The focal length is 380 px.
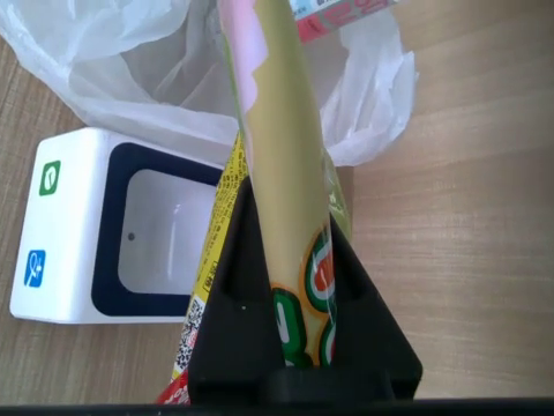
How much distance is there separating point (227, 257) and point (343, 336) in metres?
0.03

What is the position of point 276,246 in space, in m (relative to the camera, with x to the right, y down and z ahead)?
(0.000, 0.007, 0.065)

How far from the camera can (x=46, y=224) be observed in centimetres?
17.8

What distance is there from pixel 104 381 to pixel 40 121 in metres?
0.16

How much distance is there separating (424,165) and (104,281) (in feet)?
1.29

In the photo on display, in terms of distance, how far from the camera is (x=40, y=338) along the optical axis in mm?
195

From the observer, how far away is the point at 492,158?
428 millimetres

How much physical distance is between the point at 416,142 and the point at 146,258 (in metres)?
0.38

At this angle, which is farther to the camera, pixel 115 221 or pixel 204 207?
pixel 204 207

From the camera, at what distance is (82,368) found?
0.21 metres

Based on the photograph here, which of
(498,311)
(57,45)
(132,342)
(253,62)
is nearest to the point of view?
(253,62)

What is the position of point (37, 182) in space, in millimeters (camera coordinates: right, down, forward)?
(-128, -14, 189)

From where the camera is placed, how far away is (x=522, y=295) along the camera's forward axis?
1.266 ft

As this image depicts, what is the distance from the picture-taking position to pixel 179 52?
0.28 metres

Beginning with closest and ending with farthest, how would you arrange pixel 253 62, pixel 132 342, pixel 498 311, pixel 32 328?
pixel 253 62 → pixel 32 328 → pixel 132 342 → pixel 498 311

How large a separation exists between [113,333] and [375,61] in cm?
27.6

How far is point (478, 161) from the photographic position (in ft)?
1.43

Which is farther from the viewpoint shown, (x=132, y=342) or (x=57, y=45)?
(x=132, y=342)

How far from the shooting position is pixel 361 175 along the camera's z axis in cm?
50.0

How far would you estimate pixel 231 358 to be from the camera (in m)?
0.07

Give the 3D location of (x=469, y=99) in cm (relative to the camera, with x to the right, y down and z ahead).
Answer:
(22.1, -12.5, 45.5)

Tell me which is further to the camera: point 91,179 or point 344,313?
point 91,179

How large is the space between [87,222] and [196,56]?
0.18 meters
